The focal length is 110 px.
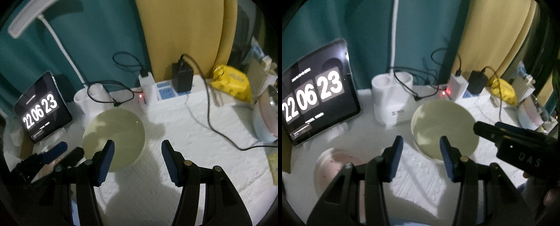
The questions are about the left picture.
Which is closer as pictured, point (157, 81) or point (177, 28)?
point (177, 28)

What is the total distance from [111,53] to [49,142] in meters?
0.352

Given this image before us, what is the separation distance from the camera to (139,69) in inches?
10.43

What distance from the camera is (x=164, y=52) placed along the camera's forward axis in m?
0.205

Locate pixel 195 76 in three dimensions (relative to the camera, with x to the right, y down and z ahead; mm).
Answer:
(163, -104, 258)

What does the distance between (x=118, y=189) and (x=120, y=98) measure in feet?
0.760

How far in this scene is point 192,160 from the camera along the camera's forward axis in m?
0.175

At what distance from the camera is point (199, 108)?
23.0cm

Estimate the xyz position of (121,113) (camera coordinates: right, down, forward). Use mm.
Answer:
(-31, -1, 203)

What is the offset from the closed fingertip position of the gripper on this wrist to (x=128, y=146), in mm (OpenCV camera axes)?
(-21, 31, 86)

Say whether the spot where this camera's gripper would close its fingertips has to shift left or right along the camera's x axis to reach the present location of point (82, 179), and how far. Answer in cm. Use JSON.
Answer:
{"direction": "left", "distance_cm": 3.8}

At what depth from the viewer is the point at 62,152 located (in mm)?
140

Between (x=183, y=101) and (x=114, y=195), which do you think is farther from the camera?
(x=183, y=101)

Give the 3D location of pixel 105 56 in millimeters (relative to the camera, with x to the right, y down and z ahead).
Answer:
(-76, -137, 222)

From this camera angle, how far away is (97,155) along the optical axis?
0.089m

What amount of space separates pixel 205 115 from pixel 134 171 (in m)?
0.200

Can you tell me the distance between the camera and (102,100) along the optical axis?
0.257m

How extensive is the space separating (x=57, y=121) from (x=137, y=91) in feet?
0.868

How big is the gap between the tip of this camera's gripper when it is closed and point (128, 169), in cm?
10.1

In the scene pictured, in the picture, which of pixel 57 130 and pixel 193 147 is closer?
pixel 193 147

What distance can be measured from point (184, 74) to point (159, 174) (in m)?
0.204

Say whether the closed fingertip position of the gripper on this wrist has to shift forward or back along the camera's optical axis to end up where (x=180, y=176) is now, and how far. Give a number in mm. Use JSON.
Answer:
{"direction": "back", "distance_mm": 65}

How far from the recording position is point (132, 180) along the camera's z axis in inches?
7.08

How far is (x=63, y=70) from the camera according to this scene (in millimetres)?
245

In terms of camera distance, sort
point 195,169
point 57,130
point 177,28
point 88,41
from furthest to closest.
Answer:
point 57,130
point 88,41
point 177,28
point 195,169

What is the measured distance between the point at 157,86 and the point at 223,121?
0.190 m

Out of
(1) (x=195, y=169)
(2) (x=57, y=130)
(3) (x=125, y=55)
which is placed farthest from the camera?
(2) (x=57, y=130)
